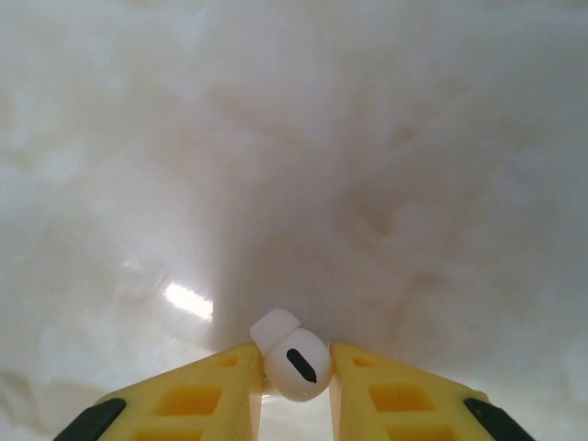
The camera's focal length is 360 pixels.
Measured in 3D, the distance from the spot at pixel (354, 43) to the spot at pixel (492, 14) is 26 mm.
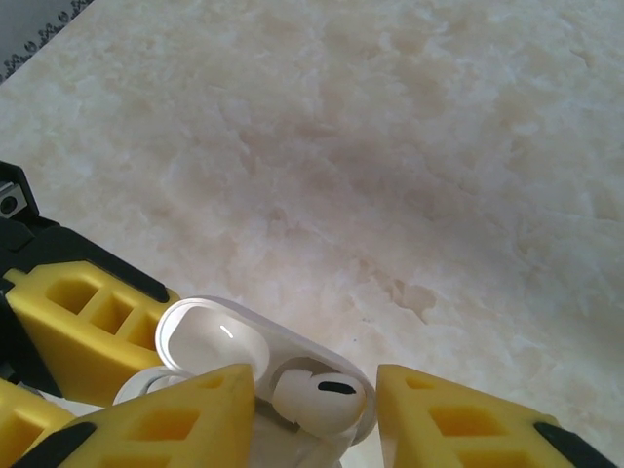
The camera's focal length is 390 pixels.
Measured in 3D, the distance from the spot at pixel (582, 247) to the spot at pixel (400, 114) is 210 mm.
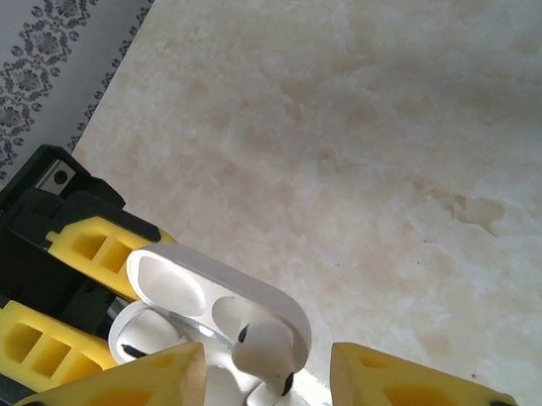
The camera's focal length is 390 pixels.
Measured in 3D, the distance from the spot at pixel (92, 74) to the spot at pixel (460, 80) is 541 mm.
